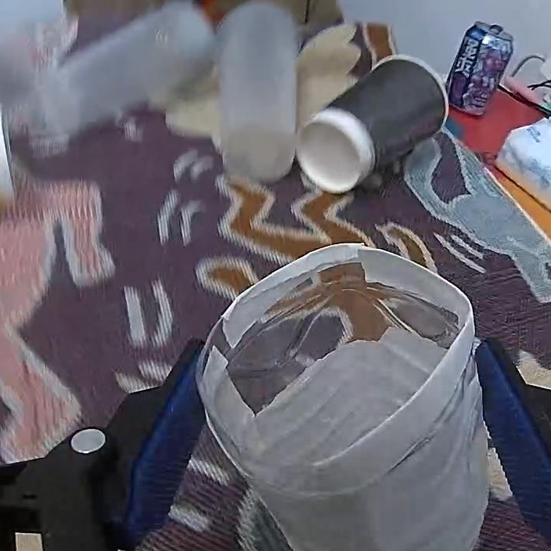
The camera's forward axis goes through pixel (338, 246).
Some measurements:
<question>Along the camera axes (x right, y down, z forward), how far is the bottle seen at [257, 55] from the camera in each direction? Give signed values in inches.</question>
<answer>(-2.9, -5.8, 15.9)</answer>
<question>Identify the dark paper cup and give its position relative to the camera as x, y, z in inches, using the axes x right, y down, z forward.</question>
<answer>(1.8, -3.8, 15.2)</answer>
